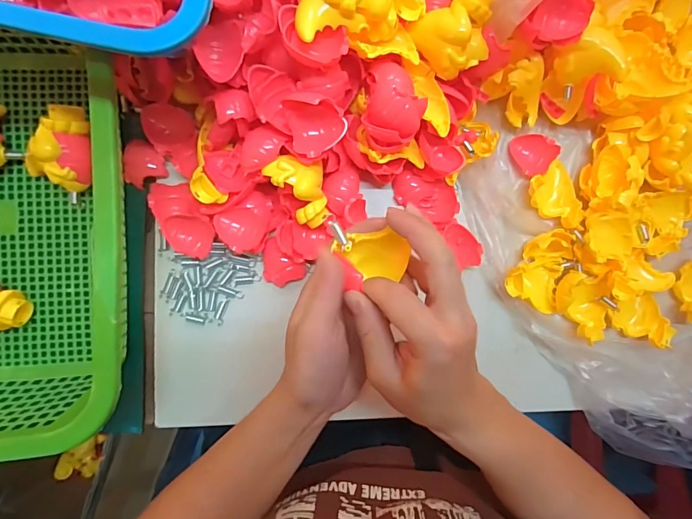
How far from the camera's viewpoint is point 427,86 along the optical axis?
13.63 inches

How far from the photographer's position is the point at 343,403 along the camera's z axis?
0.294 meters

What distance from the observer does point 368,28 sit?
0.306m

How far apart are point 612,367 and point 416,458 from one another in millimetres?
212

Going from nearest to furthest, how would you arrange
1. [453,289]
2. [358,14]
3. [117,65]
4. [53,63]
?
[453,289] → [358,14] → [117,65] → [53,63]

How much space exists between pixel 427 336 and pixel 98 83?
28.7 cm

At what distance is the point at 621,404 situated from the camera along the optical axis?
14.91 inches

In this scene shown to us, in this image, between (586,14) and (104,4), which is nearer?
(104,4)

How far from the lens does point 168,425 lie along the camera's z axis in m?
0.391

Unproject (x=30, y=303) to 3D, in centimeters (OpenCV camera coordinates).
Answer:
(-27.0, 3.8, 38.7)

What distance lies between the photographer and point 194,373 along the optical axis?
15.51 inches

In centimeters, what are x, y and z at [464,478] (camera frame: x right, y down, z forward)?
(11.4, 21.0, 38.0)

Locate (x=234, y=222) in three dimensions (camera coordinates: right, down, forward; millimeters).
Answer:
(-95, -32, 369)

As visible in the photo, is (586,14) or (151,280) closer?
(586,14)

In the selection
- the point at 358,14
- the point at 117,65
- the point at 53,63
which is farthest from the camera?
the point at 53,63

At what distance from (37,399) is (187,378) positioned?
0.355 ft

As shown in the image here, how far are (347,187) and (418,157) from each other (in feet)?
0.227

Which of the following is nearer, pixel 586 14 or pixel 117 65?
pixel 586 14

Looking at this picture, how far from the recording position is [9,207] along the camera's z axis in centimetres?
39.8

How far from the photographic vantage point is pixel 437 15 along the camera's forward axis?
1.031ft

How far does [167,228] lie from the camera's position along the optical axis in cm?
37.7

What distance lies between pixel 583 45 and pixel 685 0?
0.181 meters

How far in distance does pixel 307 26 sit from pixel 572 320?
34.6 cm
